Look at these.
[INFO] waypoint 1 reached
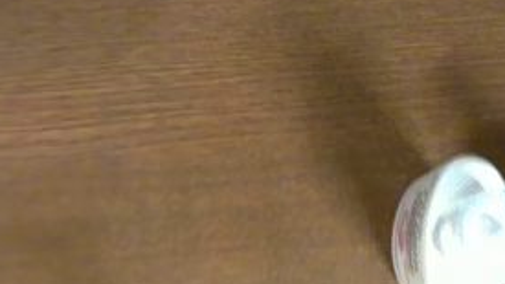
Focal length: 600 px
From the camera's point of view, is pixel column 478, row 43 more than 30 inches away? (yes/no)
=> no
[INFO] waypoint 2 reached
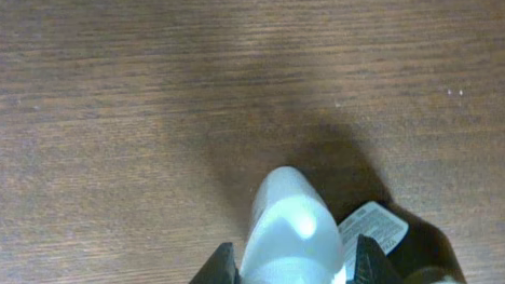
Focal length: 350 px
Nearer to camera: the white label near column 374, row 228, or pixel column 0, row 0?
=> white label near column 374, row 228
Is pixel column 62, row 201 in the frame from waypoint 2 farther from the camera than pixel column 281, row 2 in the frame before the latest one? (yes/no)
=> no
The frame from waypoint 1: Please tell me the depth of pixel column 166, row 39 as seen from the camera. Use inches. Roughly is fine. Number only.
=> 13
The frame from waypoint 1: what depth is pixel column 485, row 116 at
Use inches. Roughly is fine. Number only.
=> 12
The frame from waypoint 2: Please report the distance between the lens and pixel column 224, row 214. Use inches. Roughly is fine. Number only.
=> 8
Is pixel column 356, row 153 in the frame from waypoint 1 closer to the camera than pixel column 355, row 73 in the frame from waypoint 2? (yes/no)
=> no
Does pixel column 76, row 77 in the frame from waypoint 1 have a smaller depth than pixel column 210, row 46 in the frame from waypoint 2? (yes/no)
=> no
